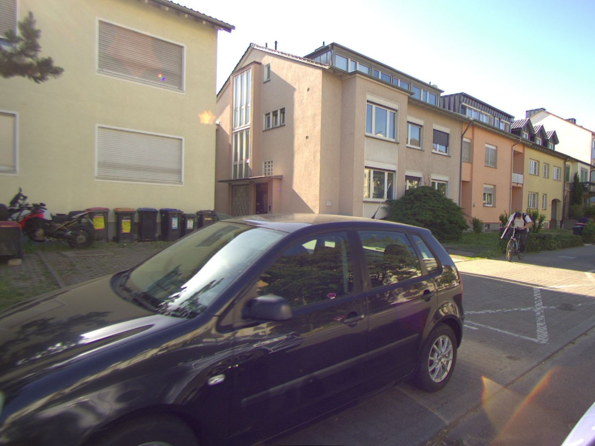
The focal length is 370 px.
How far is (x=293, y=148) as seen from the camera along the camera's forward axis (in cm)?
1893

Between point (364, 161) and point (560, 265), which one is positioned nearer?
point (560, 265)

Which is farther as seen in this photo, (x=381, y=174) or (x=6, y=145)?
(x=381, y=174)

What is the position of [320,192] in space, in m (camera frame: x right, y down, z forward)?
(1.09, -1.40, 17.32)

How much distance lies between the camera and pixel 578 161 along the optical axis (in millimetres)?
40718

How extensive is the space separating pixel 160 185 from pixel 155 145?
1332mm

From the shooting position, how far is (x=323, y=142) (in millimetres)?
17275

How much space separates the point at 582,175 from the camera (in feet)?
132

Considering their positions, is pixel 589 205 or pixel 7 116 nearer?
pixel 7 116

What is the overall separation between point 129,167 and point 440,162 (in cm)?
1877

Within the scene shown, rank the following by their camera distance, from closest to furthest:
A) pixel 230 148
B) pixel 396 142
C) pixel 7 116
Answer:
pixel 7 116
pixel 396 142
pixel 230 148

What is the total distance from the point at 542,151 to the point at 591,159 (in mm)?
18775

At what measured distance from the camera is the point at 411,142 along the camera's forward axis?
71.3 ft

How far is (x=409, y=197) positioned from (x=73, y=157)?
47.7ft

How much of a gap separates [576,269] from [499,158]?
21030mm

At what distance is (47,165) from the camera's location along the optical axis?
35.6 ft

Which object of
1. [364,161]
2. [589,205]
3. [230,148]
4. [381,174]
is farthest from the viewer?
[589,205]

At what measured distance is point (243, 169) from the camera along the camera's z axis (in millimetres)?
21934

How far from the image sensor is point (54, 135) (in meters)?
10.9

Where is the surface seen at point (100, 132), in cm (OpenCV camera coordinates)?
(-612, -272, 1174)

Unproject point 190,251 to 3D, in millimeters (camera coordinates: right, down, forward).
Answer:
(-774, 197, 2718)

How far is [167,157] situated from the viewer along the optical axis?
42.8 feet

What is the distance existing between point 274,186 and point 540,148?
28659 mm
